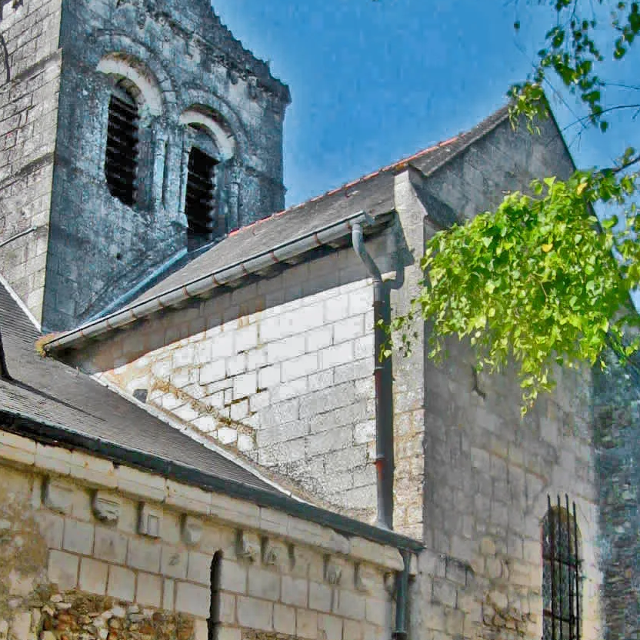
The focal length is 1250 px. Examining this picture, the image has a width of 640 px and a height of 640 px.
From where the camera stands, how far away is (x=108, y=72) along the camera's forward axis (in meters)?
15.2

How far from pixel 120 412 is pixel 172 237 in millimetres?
4950

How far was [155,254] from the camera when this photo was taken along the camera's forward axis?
48.6ft

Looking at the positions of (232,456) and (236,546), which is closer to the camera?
(236,546)

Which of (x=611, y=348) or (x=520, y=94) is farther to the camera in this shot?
(x=611, y=348)

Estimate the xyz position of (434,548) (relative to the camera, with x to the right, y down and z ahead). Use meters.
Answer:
(0.87, 1.73, 9.58)

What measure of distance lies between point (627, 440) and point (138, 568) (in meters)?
6.15

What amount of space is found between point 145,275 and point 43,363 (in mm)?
3227

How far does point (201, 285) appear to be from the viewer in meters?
11.5

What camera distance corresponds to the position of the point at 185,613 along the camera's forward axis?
25.8 ft

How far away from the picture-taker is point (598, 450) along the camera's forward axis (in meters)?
12.4

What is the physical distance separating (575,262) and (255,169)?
31.3ft

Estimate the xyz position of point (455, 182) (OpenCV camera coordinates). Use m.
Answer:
(1.22, -1.25, 11.41)

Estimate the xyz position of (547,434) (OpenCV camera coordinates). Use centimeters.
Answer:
(209, 105, 1165)

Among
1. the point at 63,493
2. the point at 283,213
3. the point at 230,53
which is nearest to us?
the point at 63,493

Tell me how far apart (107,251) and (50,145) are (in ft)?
4.49

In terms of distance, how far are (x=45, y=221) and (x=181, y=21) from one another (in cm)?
410

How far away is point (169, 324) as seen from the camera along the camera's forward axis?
12030mm

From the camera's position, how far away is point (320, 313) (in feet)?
35.3

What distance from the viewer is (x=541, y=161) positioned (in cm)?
1298

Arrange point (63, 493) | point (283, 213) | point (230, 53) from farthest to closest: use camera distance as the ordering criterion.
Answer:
1. point (230, 53)
2. point (283, 213)
3. point (63, 493)

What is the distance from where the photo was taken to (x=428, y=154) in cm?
1189
